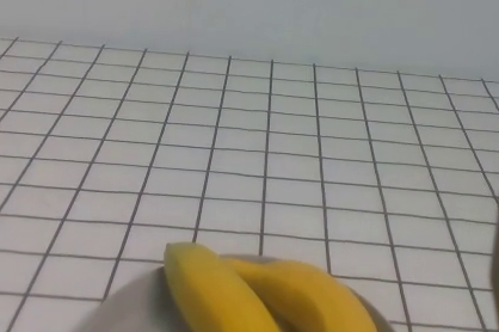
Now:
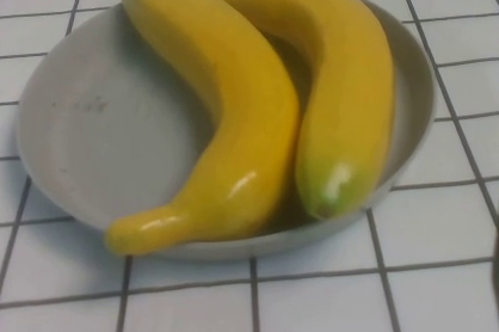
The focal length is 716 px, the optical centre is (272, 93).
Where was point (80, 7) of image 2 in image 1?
[124, 256]
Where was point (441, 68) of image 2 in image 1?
out of view
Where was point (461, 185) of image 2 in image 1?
out of view
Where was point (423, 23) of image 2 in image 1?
[413, 326]
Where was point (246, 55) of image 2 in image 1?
out of view
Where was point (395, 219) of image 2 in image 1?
out of view
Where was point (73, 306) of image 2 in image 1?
out of view
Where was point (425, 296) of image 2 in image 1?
out of view
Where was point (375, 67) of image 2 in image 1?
out of view
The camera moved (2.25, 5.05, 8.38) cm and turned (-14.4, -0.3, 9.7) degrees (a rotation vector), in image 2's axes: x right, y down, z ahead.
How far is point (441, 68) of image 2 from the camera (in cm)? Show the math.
Same point in image 1: out of view, so can't triangulate
Estimated depth ≈ 35.7 cm
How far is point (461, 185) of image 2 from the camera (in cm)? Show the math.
Same point in image 1: out of view, so can't triangulate
Estimated depth ≈ 29.8 cm
